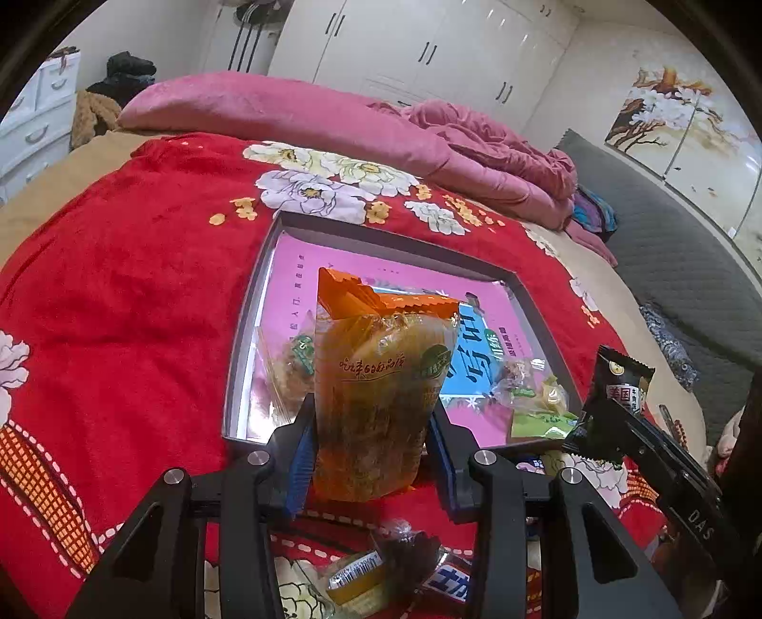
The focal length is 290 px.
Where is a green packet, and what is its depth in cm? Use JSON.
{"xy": [543, 422], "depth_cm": 20.9}
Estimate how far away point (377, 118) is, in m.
0.569
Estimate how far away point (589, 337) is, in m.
0.381
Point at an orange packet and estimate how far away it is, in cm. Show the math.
Pixel: (381, 395)
Edge pixels: (315, 383), (440, 390)
Span in the image = √((440 - 315)² + (390 - 383)²) = 125 px
Physical span ≈ 4.1 cm
Distance = focal length × physical span / span in the image = 290 × 4.1 / 125 = 9.5 cm
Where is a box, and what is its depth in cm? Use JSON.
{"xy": [248, 334], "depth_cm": 19.1}
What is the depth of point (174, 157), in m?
0.309
